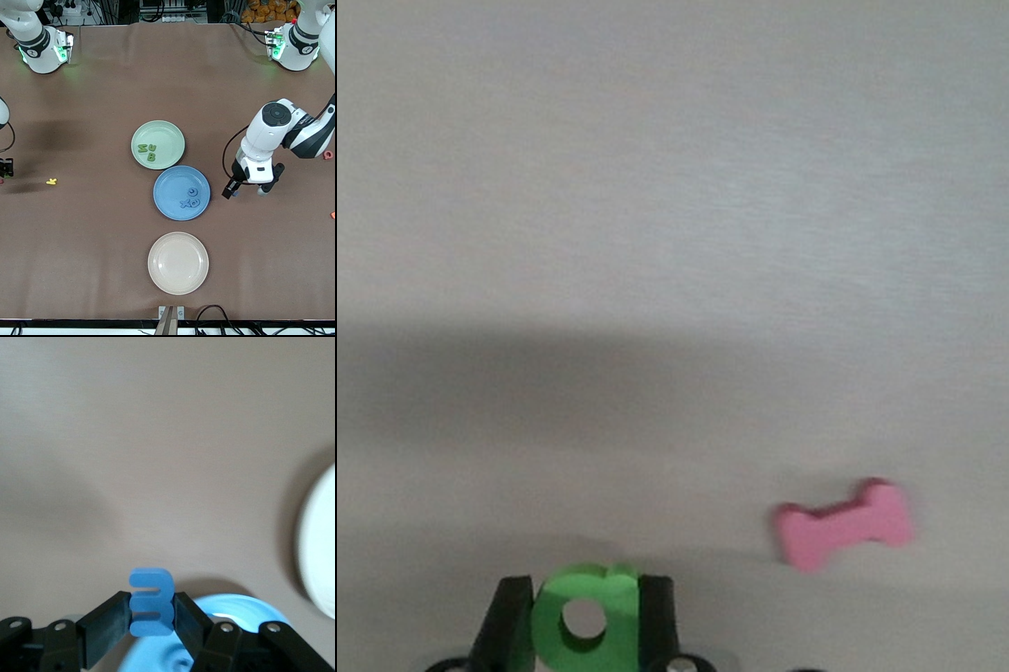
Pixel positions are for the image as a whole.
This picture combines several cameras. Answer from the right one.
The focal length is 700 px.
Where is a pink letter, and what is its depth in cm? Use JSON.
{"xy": [844, 528], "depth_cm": 17.6}
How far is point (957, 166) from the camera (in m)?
0.175
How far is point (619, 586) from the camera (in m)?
0.145
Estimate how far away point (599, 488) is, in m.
0.184
